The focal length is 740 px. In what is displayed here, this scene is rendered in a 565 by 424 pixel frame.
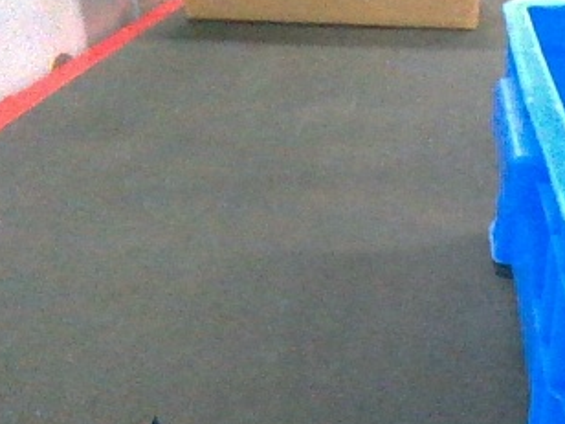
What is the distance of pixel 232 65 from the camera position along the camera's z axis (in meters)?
1.009

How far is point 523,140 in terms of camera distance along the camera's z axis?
1.022 feet

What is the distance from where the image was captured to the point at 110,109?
34.39 inches

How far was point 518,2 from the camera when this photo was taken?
46.5 centimetres

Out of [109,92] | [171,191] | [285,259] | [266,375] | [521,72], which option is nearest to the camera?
[521,72]

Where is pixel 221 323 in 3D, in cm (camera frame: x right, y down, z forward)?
(-3.7, 7.0, 47.1)

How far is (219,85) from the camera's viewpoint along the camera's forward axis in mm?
928

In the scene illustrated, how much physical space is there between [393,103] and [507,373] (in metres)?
0.497

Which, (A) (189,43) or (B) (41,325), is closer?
(B) (41,325)

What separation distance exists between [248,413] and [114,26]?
3.103ft

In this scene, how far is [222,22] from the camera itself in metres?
1.227

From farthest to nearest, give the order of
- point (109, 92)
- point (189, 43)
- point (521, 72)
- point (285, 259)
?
1. point (189, 43)
2. point (109, 92)
3. point (285, 259)
4. point (521, 72)

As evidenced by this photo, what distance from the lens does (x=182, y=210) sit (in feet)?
2.065

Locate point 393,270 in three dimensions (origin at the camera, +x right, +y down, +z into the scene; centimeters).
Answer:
(7.7, 4.1, 51.3)

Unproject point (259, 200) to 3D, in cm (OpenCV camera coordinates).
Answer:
(-1.7, -0.8, 63.5)

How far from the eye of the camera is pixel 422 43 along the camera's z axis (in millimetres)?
1089

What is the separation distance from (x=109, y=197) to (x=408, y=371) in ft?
1.132

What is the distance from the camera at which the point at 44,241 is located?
59.3cm

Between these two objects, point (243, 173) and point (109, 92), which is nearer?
point (243, 173)

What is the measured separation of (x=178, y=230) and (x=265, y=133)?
217 mm

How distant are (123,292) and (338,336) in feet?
0.503

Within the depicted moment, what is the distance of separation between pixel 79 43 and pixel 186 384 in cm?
79.8
